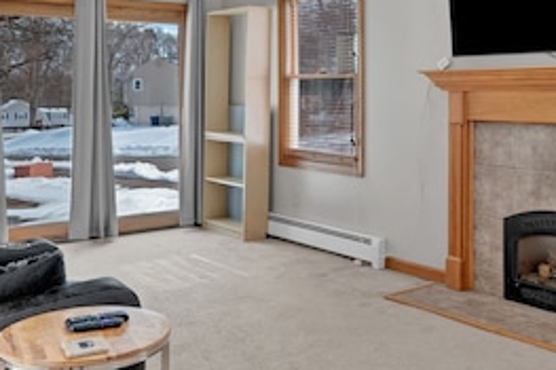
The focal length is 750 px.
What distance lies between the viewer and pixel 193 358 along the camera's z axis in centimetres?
369

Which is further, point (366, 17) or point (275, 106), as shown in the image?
point (275, 106)

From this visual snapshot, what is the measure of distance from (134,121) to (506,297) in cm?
362

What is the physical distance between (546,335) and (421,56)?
1956mm

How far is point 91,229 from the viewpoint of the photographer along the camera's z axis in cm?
633

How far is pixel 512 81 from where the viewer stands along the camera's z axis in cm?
427

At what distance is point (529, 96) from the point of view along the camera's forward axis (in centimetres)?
424

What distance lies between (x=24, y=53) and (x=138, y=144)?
4.25 ft

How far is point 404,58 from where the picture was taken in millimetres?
5054

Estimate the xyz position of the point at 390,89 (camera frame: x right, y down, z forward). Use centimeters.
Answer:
(79, -68, 519)

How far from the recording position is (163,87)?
22.4 feet

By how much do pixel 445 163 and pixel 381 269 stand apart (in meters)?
0.94

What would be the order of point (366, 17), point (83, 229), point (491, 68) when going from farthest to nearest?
point (83, 229), point (366, 17), point (491, 68)

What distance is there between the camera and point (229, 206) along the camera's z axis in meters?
7.03

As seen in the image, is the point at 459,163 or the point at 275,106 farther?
the point at 275,106

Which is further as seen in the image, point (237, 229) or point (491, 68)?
point (237, 229)

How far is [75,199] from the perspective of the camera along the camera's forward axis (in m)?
6.22

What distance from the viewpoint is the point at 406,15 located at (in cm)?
500

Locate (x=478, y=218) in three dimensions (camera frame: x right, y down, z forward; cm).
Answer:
(126, 20, 470)

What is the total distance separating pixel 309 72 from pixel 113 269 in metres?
2.16

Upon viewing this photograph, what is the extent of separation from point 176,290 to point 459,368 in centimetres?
197

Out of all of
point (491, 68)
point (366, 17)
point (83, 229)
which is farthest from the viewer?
point (83, 229)

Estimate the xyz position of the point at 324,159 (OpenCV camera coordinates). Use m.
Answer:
(0.37, -0.21, 5.90)
